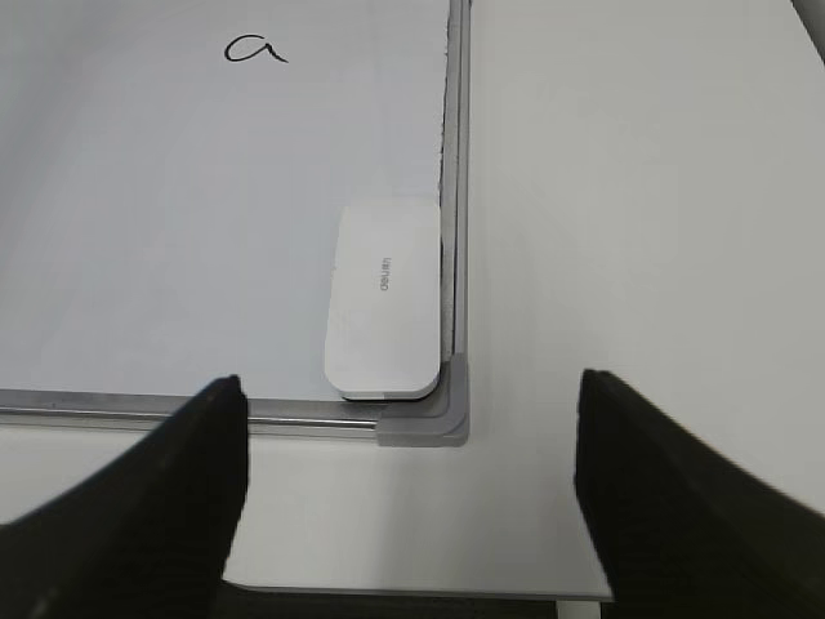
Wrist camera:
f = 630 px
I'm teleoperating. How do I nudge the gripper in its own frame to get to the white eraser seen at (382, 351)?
Left 11 millimeters, down 95 millimeters, forward 187 millimeters
